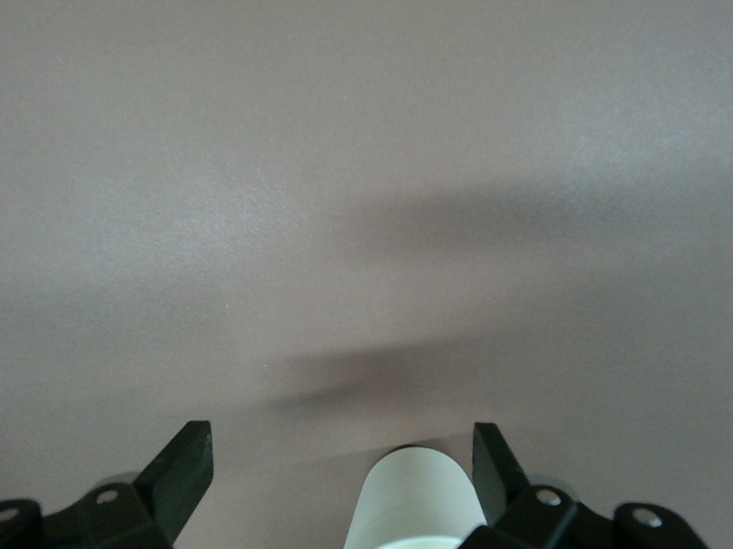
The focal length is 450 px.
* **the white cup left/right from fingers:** Right: 2.9 cm
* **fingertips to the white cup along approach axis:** 0.8 cm
